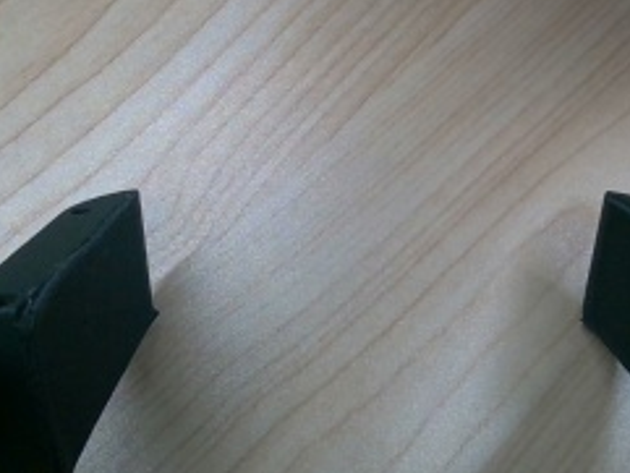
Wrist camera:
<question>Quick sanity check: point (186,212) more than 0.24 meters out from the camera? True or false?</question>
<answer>False.</answer>
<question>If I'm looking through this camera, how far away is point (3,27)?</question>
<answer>13.1 centimeters.</answer>
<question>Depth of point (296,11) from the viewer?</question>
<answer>13.2 centimeters.</answer>
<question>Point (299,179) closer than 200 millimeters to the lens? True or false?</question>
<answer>True.</answer>
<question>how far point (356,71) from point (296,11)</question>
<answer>2.3 centimeters.</answer>
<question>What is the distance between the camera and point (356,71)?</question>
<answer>12.5 centimeters.</answer>
